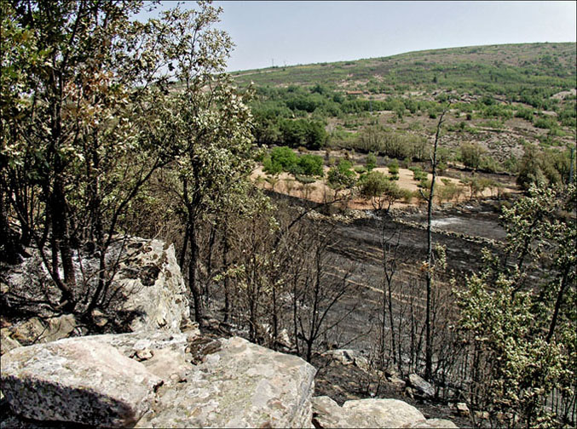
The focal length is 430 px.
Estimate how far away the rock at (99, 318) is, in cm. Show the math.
Edges: (99, 310), (99, 326)
Actual span: about 28.0 cm
Span in pixels = 326 - 310 = 16 px
Distance from the camera = focal length * actual span / span in pixels = 430 * 28.0 / 16 = 752.5 cm
